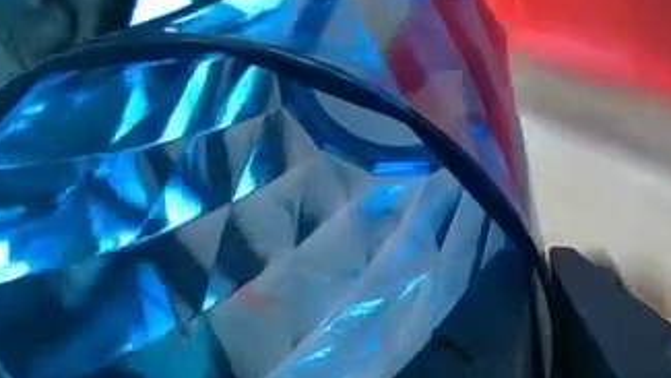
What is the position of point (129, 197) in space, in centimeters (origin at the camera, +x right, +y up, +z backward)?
(-4.2, -0.2, -15.1)

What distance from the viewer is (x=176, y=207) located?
0.507 feet

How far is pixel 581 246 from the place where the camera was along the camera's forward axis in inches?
13.86

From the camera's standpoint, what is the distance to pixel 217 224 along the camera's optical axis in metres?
0.156

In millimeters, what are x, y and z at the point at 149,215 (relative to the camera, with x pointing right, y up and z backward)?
(-38, -5, -153)

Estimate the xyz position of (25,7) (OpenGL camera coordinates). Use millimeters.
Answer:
(-470, 283, -1142)

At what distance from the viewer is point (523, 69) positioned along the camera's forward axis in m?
0.399

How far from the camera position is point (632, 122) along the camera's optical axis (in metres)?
0.334

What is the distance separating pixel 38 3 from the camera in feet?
3.624

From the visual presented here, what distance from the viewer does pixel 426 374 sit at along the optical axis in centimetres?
6.5

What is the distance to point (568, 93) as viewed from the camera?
1.215 feet

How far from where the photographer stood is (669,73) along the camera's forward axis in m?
0.309
